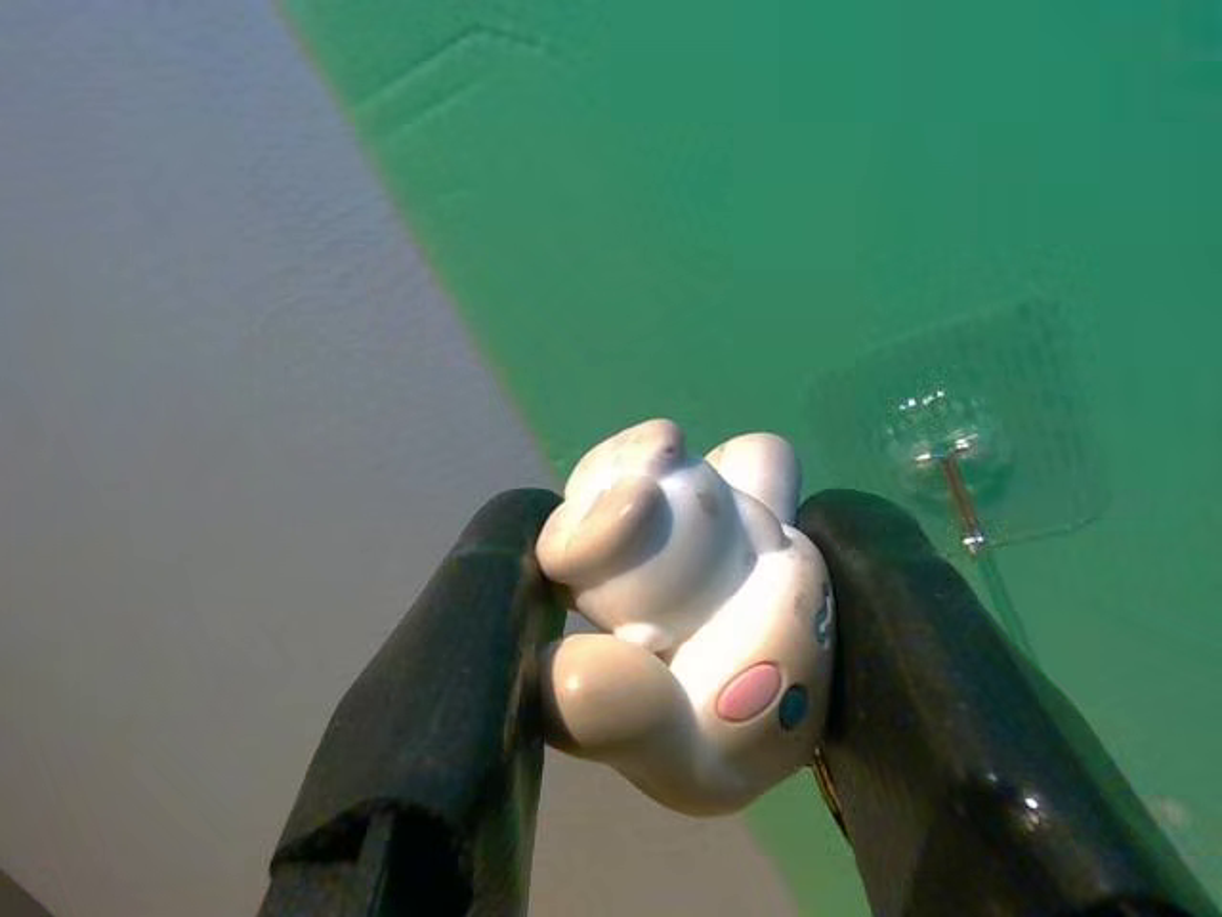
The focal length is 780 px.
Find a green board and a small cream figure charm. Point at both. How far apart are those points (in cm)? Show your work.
Green board: pixel (680, 209), depth ~ 16.0 cm
Small cream figure charm: pixel (676, 549), depth ~ 7.5 cm
Gap in the image plane ~ 6.0 cm
Depth gap = 16.0 - 7.5 = 8.5 cm
Distance = sqrt(gap in the image plane**2 + depth gap**2) = sqrt(6.0**2 + 8.5**2) = 10.4 cm
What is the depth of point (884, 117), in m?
0.14
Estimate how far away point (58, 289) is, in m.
0.23
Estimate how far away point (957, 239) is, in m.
0.15
